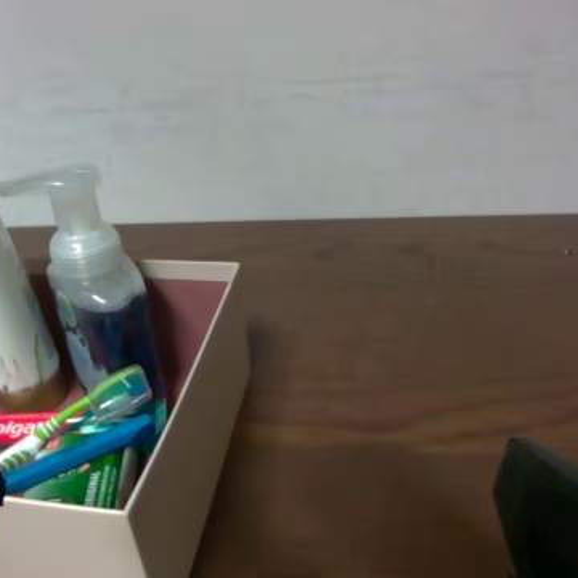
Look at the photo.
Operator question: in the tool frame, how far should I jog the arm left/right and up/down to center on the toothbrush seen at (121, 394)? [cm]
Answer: You'd move 7.0 cm to the left and 11.1 cm down.
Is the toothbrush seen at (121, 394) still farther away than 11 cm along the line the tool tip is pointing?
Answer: yes
